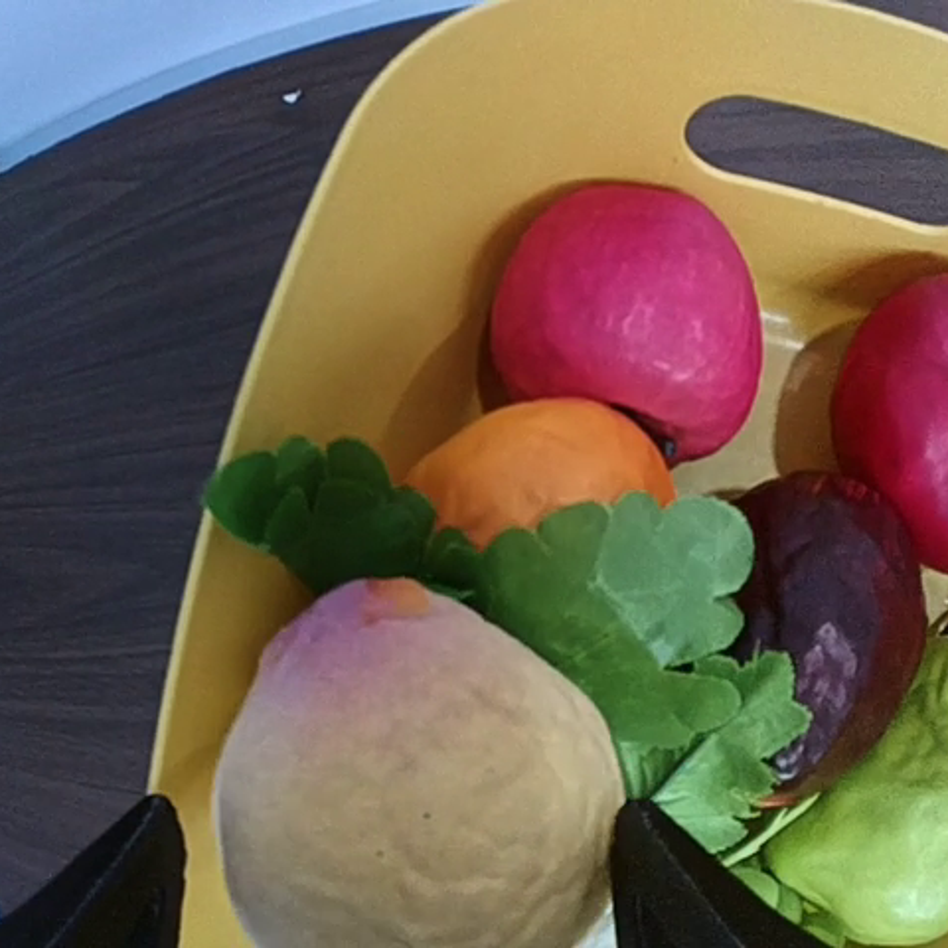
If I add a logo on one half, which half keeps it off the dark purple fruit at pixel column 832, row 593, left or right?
left

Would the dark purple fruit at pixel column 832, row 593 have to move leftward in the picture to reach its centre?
yes

